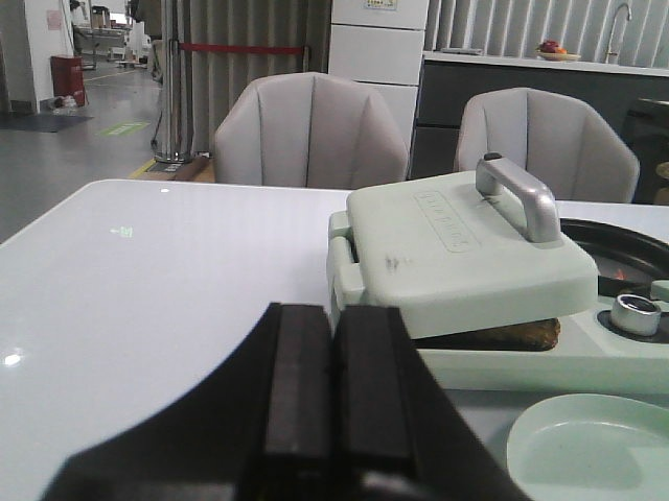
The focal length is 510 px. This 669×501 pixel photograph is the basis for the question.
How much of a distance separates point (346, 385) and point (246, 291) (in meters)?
0.47

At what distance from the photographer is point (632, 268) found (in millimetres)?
547

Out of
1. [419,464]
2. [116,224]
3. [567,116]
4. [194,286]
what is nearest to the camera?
[419,464]

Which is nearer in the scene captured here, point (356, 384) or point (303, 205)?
point (356, 384)

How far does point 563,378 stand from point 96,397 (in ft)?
1.14

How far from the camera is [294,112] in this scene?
4.426 ft

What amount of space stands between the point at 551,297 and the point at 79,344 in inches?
14.98

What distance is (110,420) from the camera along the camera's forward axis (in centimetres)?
36.2

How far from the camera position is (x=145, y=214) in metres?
0.73

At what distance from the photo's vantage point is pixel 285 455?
0.07m

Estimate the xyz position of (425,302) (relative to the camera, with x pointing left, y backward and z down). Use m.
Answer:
(-0.063, -0.358, 0.052)

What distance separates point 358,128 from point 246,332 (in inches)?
36.86

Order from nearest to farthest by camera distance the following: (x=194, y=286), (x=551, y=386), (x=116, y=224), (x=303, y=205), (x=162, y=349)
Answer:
(x=551, y=386) < (x=162, y=349) < (x=194, y=286) < (x=116, y=224) < (x=303, y=205)

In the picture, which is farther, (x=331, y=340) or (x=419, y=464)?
(x=331, y=340)

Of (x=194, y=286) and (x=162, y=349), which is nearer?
(x=162, y=349)

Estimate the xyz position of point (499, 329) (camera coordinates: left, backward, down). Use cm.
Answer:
(-12.0, -37.8, 7.5)

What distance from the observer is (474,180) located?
0.54 metres

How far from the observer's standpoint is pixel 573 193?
1385 mm

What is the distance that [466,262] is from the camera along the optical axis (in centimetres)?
38.7

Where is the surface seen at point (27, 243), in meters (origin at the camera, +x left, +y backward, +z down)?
(0.369, -0.620, 0.019)

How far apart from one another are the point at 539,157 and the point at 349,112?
0.53 meters

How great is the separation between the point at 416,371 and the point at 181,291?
481 millimetres

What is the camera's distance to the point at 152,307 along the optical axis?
0.51 meters
